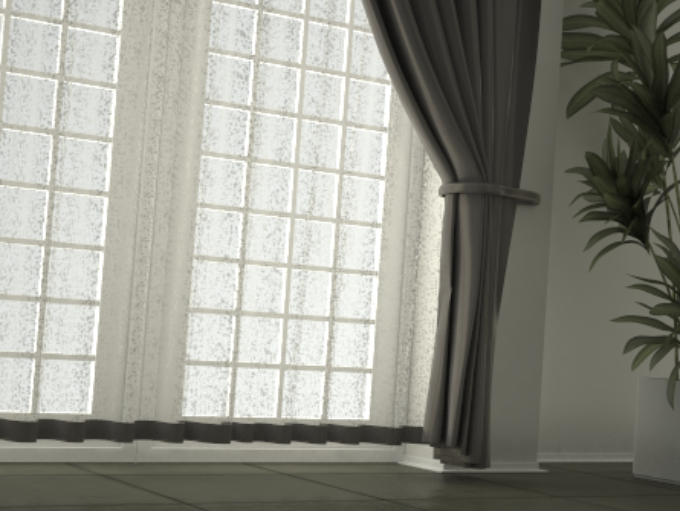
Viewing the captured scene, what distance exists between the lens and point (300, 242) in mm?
4166

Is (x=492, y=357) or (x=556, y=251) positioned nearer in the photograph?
(x=492, y=357)

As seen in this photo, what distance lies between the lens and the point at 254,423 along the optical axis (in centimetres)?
413

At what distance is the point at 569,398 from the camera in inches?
205

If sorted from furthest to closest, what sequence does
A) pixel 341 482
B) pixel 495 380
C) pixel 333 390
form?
pixel 495 380
pixel 333 390
pixel 341 482

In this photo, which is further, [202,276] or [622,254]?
[622,254]

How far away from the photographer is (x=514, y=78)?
177 inches

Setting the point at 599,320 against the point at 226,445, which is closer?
the point at 226,445

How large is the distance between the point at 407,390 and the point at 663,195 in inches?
47.5

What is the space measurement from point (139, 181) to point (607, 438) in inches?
91.8

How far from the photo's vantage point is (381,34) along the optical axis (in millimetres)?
4166

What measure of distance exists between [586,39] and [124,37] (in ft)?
6.04

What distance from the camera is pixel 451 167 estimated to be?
428 centimetres

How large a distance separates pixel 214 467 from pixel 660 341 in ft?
5.19

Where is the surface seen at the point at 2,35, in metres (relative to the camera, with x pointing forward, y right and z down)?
(3.78, -0.92, -0.60)

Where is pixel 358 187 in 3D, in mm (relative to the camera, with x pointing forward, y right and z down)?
(4365, 60, -220)

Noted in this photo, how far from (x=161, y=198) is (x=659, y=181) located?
1962 millimetres

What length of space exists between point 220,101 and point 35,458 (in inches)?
47.3

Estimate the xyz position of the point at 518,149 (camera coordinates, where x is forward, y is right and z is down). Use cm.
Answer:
(450, 60, -36)

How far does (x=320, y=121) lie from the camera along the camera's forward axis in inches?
165

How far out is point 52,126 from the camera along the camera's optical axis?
378 cm

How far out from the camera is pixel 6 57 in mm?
3764

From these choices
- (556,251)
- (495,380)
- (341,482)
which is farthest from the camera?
(556,251)
